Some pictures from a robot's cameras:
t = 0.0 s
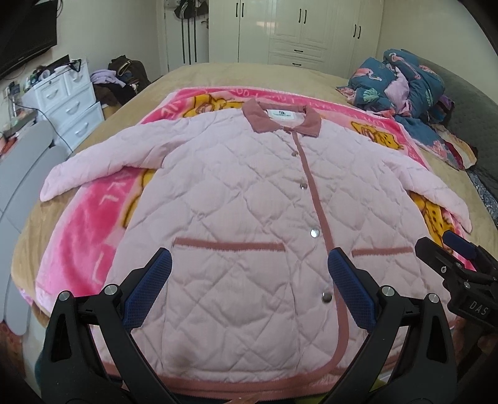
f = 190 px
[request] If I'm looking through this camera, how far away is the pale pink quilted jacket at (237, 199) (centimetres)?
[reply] About 29.9cm.
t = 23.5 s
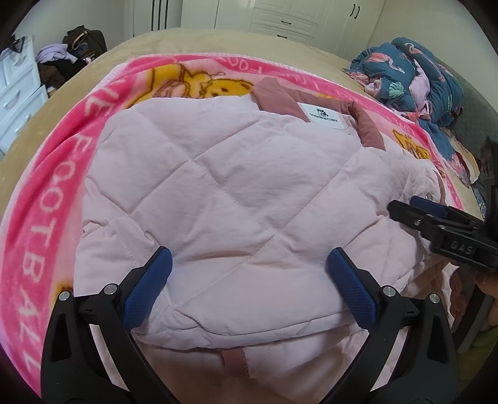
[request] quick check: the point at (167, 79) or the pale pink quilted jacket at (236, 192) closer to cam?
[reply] The pale pink quilted jacket at (236, 192).
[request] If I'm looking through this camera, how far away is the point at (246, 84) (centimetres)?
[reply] About 32.2cm.
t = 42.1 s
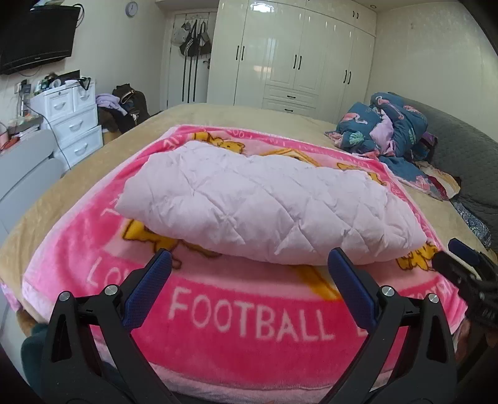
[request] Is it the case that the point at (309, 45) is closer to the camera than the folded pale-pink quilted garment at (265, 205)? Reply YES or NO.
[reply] NO.
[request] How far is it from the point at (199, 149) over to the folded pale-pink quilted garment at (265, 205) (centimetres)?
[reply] About 23.7cm.
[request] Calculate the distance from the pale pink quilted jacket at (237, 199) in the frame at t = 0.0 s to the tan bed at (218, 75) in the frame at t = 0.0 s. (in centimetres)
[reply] About 105.9cm.
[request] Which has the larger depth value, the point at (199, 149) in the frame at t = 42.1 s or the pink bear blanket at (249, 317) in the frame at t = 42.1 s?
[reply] The point at (199, 149) in the frame at t = 42.1 s.
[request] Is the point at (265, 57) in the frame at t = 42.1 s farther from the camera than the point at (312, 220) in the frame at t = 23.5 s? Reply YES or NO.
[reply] YES.
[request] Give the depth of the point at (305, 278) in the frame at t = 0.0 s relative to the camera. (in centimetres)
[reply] About 21.6cm.
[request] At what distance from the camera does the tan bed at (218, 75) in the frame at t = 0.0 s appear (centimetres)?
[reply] About 100.5cm.
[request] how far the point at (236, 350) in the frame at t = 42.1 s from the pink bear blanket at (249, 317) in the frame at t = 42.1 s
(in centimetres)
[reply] About 5.3cm.
